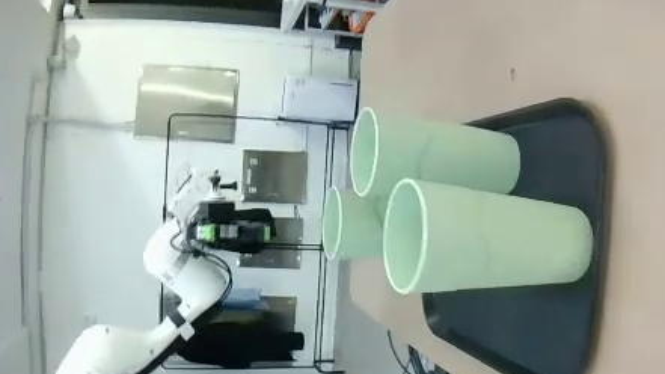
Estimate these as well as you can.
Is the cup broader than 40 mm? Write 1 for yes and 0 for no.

1

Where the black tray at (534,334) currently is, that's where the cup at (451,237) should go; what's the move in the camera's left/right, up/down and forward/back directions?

Right by 110 mm; down by 83 mm; forward by 112 mm.

